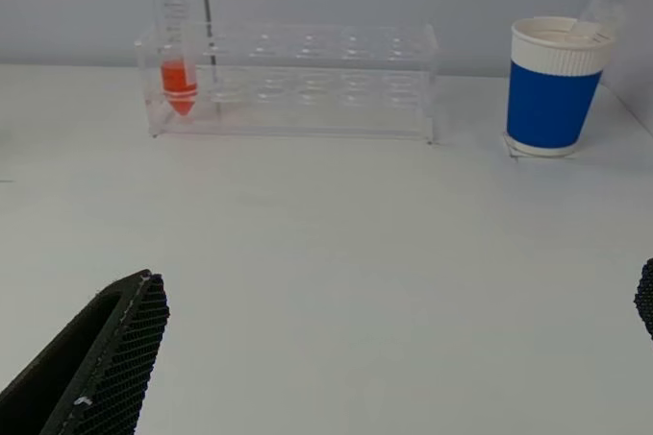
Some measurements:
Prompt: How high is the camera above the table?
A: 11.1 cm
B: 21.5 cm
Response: B

